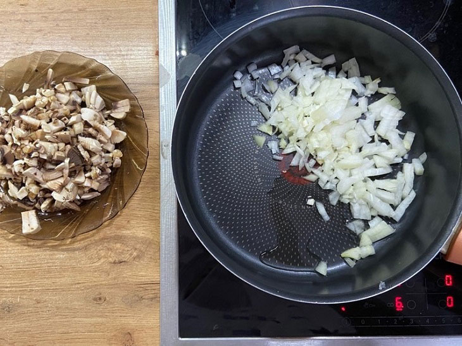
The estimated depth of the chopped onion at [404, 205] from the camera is 61 centimeters.
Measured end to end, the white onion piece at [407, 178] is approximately 3 centimeters.
